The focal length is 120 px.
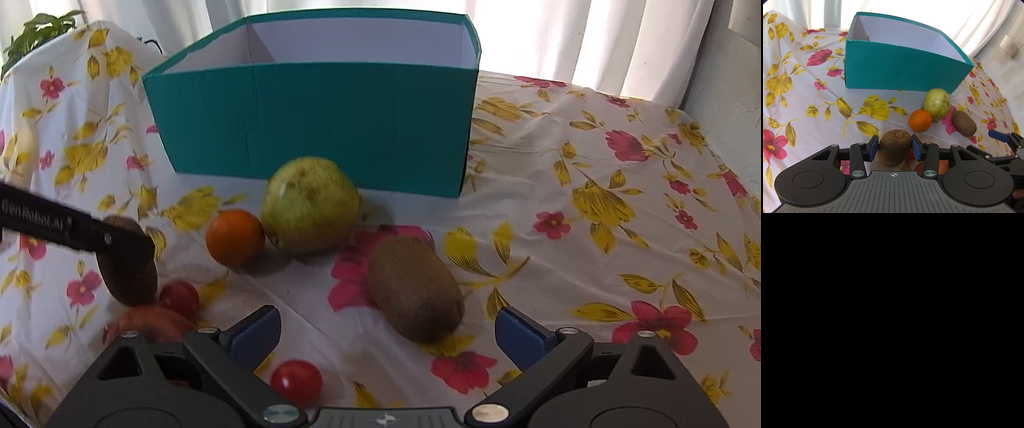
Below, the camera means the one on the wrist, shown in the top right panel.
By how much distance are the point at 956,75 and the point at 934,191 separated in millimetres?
270

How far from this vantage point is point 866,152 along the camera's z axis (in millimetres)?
92

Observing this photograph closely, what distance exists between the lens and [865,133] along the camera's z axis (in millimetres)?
197

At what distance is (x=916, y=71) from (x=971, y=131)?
0.579 feet

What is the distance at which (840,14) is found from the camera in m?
0.311

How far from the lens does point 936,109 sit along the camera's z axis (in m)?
0.213

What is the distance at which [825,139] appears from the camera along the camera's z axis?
0.171m

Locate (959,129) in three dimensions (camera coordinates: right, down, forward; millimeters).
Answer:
(147, 48, 242)

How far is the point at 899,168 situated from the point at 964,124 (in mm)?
166

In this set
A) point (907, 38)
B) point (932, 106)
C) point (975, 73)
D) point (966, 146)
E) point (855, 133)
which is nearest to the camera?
point (855, 133)

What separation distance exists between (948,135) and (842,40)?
409 millimetres

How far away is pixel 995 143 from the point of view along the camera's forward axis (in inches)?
10.63

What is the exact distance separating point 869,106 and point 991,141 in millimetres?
361

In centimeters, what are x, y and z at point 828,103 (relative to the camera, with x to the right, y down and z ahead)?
(-12.1, -0.8, 20.3)

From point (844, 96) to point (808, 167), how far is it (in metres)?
0.184

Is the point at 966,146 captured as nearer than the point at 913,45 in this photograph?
Yes

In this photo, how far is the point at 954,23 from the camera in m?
0.403

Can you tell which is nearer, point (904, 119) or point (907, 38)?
point (904, 119)

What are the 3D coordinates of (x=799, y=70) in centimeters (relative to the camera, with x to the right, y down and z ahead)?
(-20.7, -8.3, 19.9)

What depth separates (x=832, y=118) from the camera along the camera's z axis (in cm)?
19.3

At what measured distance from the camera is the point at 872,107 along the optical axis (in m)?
0.229

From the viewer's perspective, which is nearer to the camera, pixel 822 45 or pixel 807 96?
pixel 807 96

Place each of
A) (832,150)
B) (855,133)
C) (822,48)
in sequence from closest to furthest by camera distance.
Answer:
(832,150) → (855,133) → (822,48)
